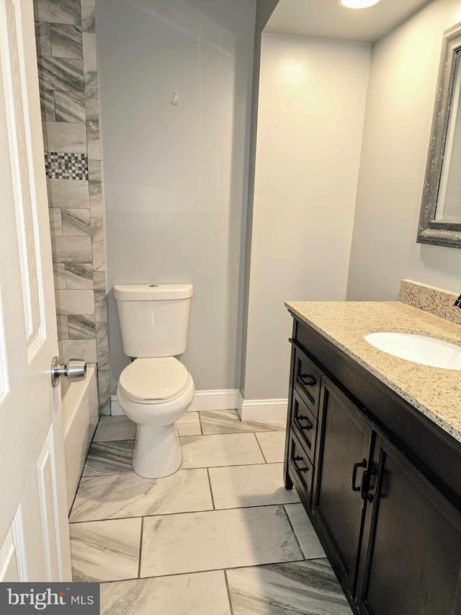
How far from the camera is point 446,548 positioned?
831mm

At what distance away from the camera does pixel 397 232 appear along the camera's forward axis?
199 centimetres

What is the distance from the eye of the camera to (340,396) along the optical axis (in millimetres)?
1318

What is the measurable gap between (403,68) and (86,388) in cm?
230

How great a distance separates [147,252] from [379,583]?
196 cm

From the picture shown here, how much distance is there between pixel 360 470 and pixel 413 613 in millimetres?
348

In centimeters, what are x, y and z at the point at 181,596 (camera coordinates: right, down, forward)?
(-17, 101, 143)

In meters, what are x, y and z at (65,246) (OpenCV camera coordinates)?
(-0.97, -0.36, 2.39)

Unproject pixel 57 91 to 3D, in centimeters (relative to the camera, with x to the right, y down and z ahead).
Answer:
(-94, -117, 221)

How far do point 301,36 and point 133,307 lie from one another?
1732 mm

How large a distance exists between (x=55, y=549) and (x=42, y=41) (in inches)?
93.8

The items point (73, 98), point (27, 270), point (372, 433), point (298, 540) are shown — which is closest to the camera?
point (27, 270)

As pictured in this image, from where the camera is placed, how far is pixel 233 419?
105 inches

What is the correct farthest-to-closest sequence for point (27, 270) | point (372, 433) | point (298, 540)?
point (298, 540), point (372, 433), point (27, 270)

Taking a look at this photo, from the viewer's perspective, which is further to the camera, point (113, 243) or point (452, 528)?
point (113, 243)

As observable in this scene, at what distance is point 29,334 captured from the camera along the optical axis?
764 mm

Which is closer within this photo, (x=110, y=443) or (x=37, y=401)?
(x=37, y=401)

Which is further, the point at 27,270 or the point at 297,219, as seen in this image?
the point at 297,219

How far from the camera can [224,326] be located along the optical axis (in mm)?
2672

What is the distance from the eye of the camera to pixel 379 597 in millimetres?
1098

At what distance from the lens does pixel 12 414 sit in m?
0.65

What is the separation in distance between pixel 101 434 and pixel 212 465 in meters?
0.74

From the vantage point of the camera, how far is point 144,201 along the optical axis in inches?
94.4
